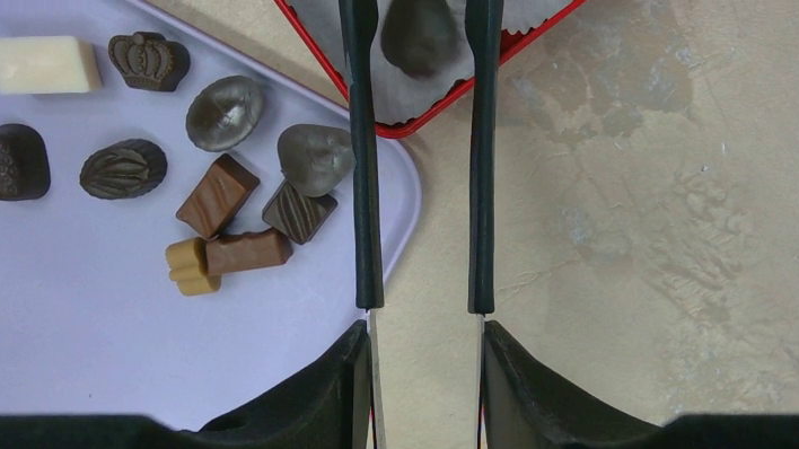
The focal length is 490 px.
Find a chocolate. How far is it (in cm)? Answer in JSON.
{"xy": [2, 168], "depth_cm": 20.8}
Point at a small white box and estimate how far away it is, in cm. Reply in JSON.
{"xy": [35, 64], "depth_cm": 19.4}
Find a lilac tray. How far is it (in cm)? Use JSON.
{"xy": [82, 339], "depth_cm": 25.5}
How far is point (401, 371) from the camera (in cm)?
28.1
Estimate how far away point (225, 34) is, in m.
0.21
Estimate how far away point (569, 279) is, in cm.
26.7
